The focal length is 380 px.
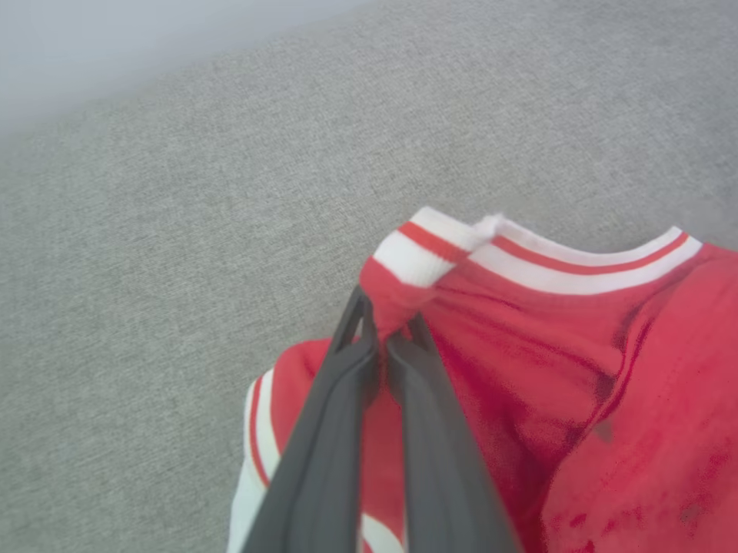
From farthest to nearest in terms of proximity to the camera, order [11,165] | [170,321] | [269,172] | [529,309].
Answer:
[11,165]
[269,172]
[170,321]
[529,309]

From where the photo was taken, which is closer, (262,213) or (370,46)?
(262,213)

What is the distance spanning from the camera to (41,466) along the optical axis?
0.540 feet

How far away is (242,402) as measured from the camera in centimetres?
16.5

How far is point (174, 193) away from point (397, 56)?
160 millimetres

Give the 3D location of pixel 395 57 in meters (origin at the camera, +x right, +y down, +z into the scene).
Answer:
(0.017, -0.143, 0.238)

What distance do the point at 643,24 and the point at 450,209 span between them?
20.8cm

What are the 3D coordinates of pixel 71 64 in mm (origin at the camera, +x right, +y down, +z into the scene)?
(-292, -208, 371)

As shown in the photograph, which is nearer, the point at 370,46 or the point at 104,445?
the point at 104,445

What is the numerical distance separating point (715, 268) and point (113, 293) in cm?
28.8

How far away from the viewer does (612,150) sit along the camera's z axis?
0.193 metres

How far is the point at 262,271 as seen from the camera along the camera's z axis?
18.6cm

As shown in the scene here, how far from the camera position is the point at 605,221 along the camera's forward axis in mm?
179

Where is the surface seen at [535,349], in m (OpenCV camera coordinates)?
(0.071, 0.032, 0.156)

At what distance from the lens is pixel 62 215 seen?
21.3 cm

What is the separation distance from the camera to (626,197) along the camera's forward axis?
18.3cm

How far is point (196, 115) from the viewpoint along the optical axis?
9.21 inches

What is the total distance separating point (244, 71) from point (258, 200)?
108mm

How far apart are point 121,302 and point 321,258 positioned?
0.098 metres

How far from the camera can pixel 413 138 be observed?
0.207 meters

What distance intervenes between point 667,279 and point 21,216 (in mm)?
343

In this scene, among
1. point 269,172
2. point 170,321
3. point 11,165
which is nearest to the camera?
point 170,321
